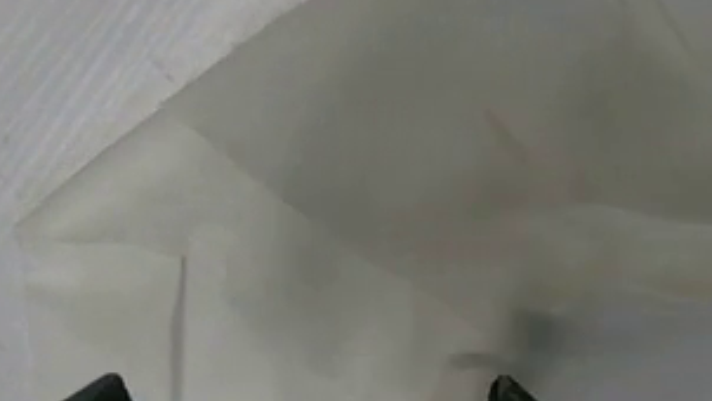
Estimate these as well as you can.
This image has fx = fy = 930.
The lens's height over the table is 0.238 m.
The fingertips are 0.102 m off the table.
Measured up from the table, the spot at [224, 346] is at 0.000 m.
